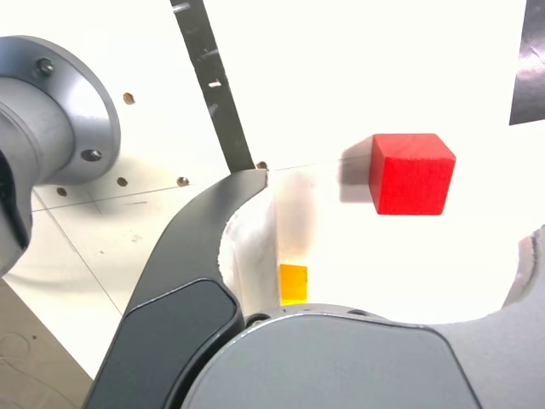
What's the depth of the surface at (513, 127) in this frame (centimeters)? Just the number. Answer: 21.4
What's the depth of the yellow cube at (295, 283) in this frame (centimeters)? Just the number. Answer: 29.4
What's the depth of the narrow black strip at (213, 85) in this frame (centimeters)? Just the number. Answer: 22.0
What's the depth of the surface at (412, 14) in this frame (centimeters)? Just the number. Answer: 18.7
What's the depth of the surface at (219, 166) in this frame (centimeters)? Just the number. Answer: 25.3
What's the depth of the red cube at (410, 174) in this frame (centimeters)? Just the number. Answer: 19.4
